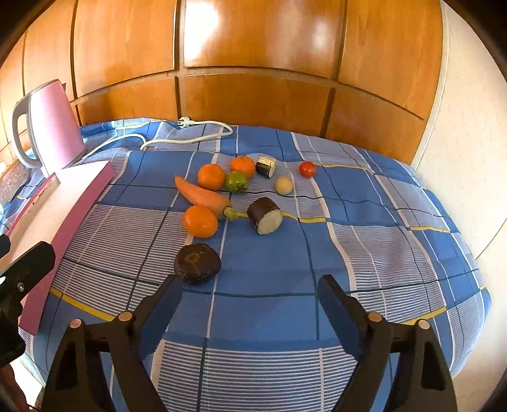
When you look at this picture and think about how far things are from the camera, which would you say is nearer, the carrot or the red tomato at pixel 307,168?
The carrot is in front.
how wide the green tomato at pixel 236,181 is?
I'd say 30mm.
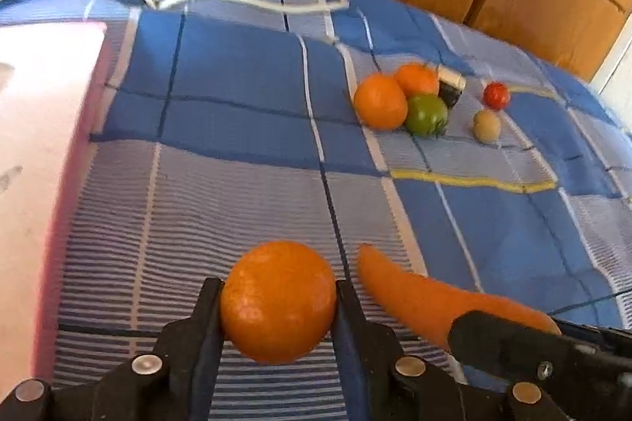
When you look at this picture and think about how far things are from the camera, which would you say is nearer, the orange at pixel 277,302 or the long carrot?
The orange is in front.
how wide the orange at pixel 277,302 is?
I'd say 31mm.
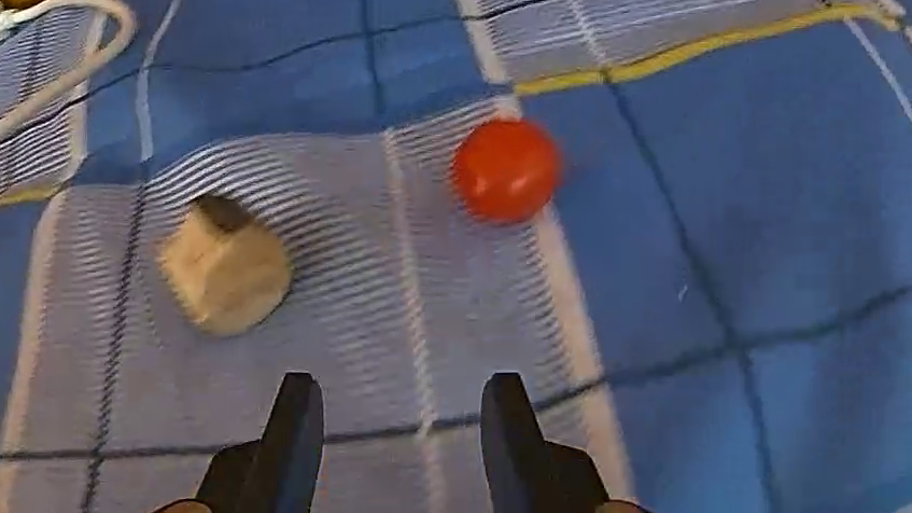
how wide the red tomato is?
I'd say 29mm.
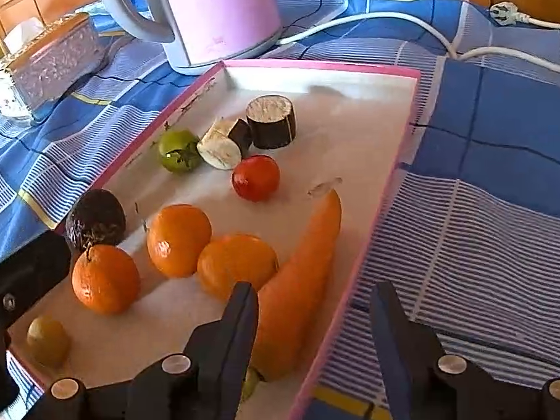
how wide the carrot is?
I'd say 24mm.
